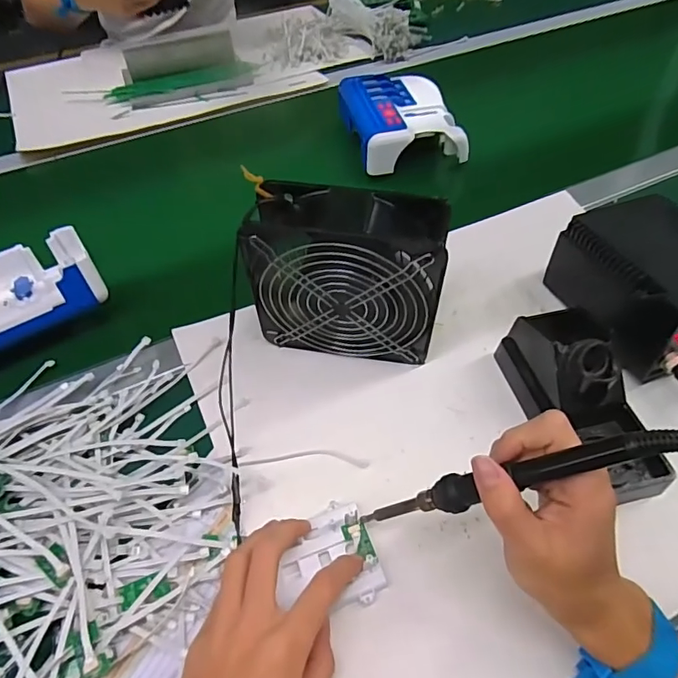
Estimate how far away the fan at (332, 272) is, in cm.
41.3
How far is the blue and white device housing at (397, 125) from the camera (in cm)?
66.2
